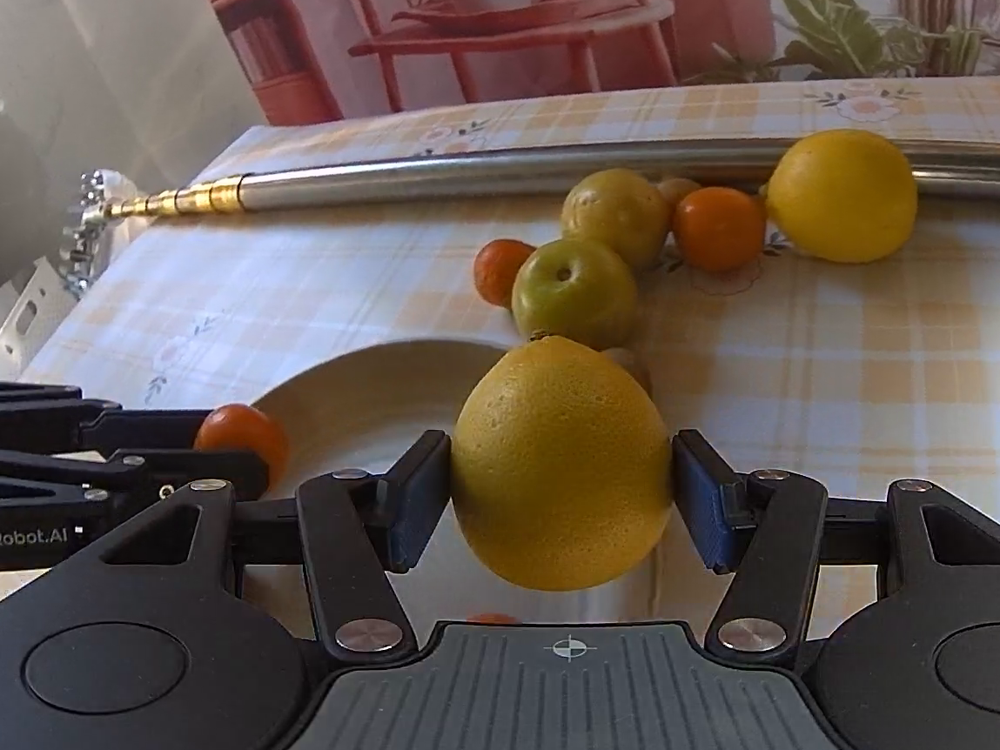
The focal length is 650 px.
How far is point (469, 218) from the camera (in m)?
0.359
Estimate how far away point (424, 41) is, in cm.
81.7
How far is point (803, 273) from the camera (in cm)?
26.2
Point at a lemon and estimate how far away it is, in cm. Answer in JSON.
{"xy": [560, 447], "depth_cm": 12.0}
